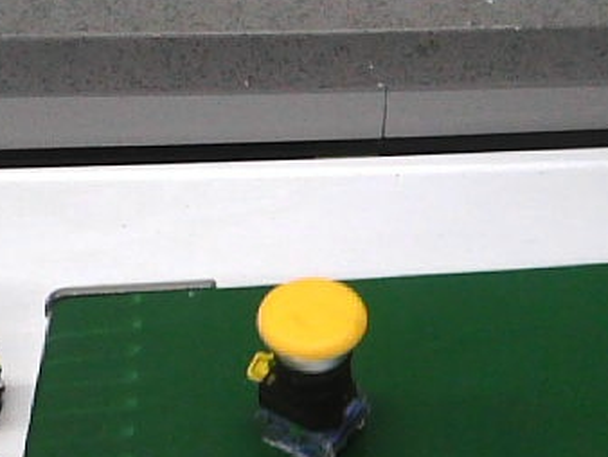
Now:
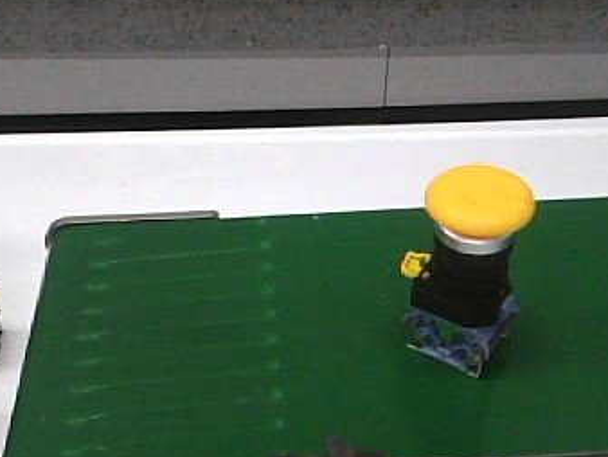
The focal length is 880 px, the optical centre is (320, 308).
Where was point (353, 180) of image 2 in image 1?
[351, 220]
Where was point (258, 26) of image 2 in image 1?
[256, 66]
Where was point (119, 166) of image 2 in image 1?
[118, 205]
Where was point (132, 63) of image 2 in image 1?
[130, 101]
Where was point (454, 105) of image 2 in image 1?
[453, 137]
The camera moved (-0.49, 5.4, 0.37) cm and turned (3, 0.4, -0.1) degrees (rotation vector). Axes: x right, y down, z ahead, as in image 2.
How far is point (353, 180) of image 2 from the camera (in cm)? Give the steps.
Match in image 1: (351, 220)
Lens distortion: small
Corrected for the turn = (351, 220) rotated by (-3, -0.4, 0.1) degrees = (345, 266)
Shift in y = 266 - 180 = 86 px
Pixels from centre = 266 - 308 = -42 px
Depth = (focal length · move down - pixels from centre · move ahead) / shift = (880 · 5.4 - (-42) · 0.37) / 86 = (4752 - (-15.54)) / 86 = 4767.54 / 86 = 55.4 cm
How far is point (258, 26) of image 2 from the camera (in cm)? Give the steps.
Match in image 1: (256, 66)
Lens distortion: small
Corrected for the turn = (256, 66) rotated by (-3, -0.4, 0.1) degrees = (251, 115)
Shift in y = 115 - 26 = 89 px
Pixels from centre = 115 - 308 = -193 px
Depth = (focal length · move down - pixels from centre · move ahead) / shift = (880 · 5.4 - (-193) · 0.37) / 89 = (4752 - (-71.41)) / 89 = 4823.41 / 89 = 54.2 cm
